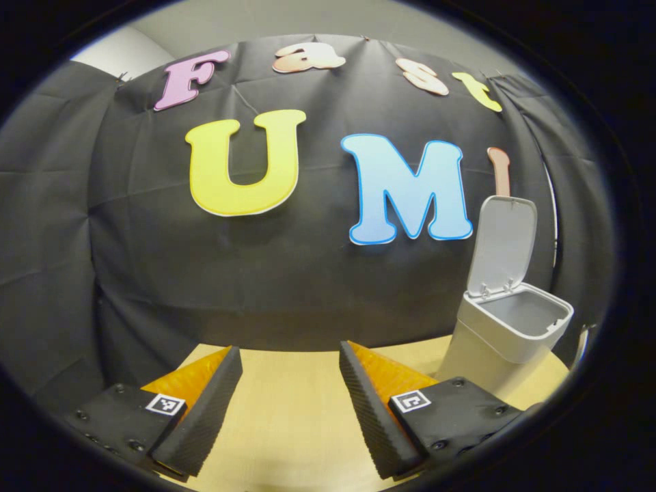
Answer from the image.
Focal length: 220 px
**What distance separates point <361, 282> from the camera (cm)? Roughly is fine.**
That's 55 centimetres.

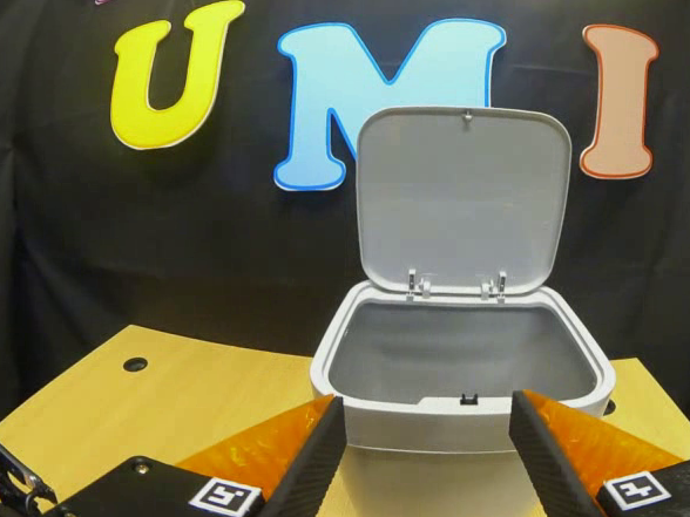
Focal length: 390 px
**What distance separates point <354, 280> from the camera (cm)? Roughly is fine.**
That's 59 centimetres.

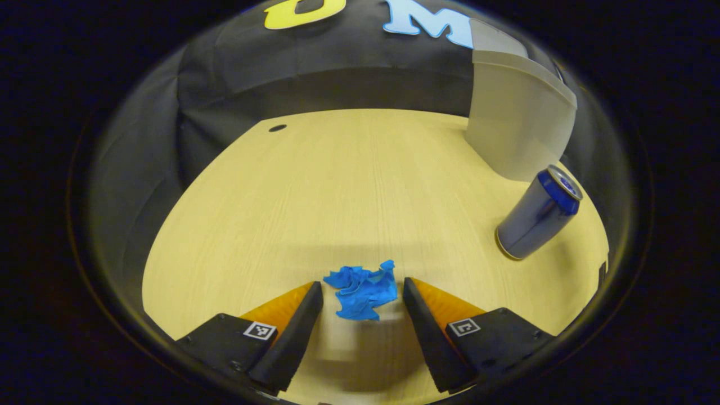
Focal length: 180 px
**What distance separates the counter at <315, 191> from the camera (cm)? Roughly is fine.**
That's 23 centimetres.

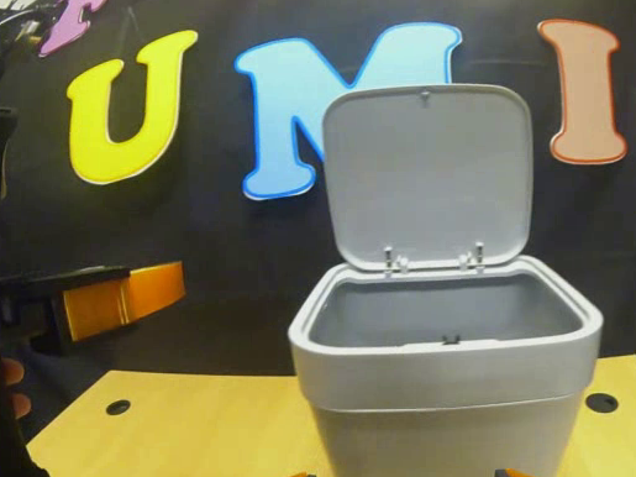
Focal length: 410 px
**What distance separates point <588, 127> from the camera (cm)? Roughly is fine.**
That's 48 centimetres.

